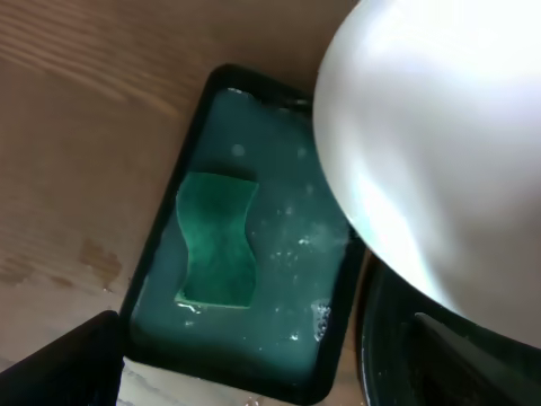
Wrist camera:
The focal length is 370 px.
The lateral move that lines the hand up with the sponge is 41 mm left.
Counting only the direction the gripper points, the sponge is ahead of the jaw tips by 204 mm.
